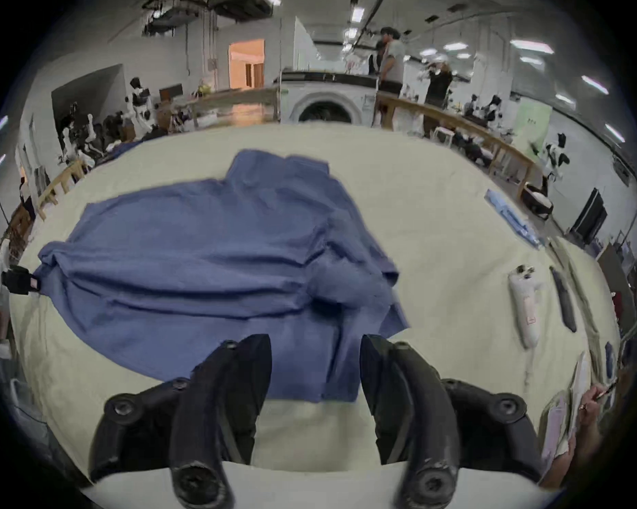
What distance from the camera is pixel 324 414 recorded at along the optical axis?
11.0 centimetres

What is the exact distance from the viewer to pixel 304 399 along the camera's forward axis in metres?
0.14

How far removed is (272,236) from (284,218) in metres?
0.03

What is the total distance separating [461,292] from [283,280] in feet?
0.67

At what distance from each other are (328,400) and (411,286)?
0.14m

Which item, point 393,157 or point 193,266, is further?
point 393,157

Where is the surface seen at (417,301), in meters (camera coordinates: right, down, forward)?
(0.099, 0.048, 0.175)

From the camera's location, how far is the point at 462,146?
266.8 centimetres

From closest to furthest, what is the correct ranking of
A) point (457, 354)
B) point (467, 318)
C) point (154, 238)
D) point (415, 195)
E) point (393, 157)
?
point (457, 354), point (467, 318), point (154, 238), point (415, 195), point (393, 157)

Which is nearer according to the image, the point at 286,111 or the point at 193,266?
the point at 193,266

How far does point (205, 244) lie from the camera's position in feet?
0.64

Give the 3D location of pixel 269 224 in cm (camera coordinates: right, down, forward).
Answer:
(-6.0, -3.8, 23.3)

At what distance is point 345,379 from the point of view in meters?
0.15

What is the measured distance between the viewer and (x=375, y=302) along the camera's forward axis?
0.18 metres

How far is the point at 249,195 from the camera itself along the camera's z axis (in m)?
0.24

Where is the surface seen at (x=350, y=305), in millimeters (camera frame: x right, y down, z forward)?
(30, 47, 175)

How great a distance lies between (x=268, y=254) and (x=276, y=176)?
11.8cm

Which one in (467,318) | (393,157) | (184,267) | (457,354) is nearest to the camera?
(457,354)

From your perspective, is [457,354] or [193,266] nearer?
[457,354]

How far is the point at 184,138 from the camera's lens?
0.60 m

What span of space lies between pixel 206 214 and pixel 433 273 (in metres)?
0.32

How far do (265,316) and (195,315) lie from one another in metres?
0.08

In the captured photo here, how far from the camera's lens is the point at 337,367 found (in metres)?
0.15
